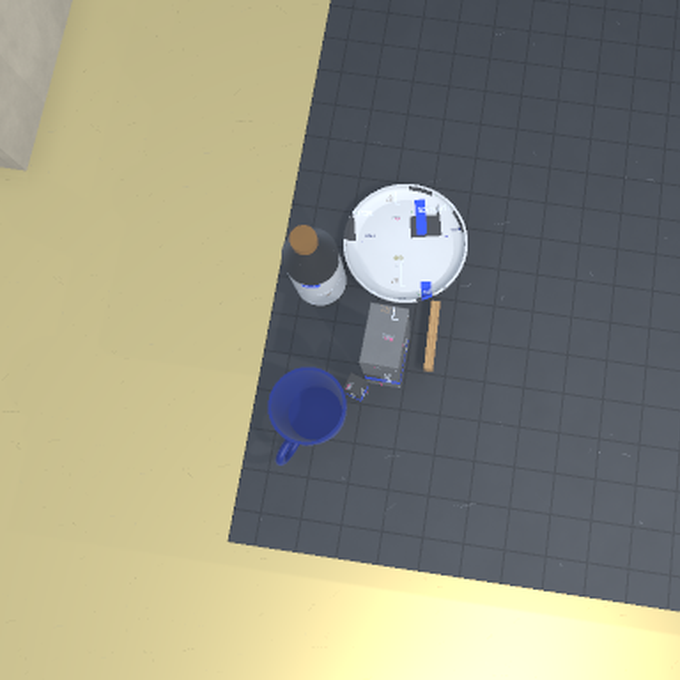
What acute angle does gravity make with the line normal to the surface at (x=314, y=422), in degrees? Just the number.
0
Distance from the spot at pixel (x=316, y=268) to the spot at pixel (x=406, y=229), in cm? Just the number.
19.6
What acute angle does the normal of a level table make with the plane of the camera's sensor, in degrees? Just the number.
77
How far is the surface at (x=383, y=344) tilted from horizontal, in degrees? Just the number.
0
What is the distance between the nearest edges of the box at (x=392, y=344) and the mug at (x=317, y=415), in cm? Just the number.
3.0
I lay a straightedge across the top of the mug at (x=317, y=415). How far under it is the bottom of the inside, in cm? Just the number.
7.9
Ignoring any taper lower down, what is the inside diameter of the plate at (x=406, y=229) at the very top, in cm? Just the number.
15.6
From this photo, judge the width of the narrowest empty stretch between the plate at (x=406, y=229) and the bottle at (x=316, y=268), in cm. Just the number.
0.7
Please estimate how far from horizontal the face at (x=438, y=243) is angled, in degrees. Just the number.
0
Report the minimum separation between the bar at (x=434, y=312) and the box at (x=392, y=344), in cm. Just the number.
2.3
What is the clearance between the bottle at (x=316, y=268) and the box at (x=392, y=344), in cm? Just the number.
6.3
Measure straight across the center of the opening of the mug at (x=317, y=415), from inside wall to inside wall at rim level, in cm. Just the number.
8.3
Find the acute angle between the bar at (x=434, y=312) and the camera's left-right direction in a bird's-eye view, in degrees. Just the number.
82
